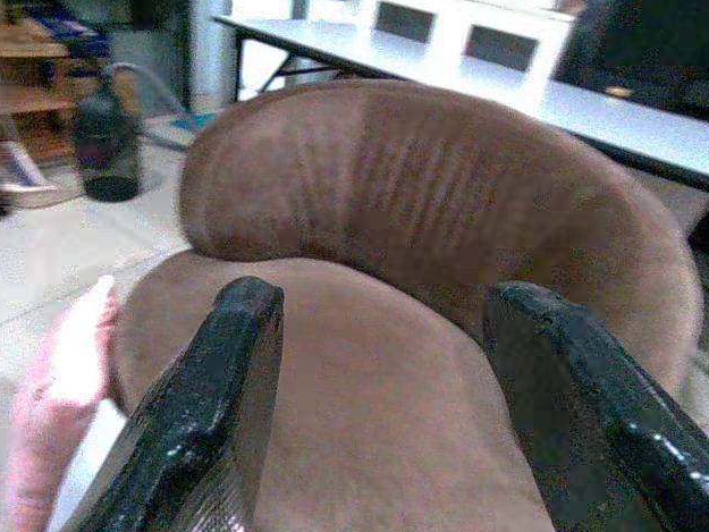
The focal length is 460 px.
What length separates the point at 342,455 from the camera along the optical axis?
0.55m

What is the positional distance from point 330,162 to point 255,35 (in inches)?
20.29

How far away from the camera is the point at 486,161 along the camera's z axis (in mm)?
797

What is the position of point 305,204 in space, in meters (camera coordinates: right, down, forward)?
(-0.092, -0.115, 0.866)

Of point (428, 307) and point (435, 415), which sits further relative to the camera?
point (428, 307)

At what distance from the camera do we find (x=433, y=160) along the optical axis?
82.8cm

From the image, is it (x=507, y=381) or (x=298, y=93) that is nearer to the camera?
(x=507, y=381)

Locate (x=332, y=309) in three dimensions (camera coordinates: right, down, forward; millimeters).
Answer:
(-36, 72, 769)

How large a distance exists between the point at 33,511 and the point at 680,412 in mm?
925

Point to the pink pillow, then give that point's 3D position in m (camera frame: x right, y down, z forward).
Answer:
[56, 415], at (-0.404, 0.203, 0.620)

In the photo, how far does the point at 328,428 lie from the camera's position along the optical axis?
568 mm

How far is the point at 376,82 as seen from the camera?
896 millimetres

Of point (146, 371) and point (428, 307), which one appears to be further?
point (428, 307)

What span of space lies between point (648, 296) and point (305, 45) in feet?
2.91

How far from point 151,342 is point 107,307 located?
157 millimetres

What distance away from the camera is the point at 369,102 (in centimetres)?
86.5

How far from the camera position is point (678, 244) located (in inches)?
24.31

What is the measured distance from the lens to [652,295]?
57.0cm
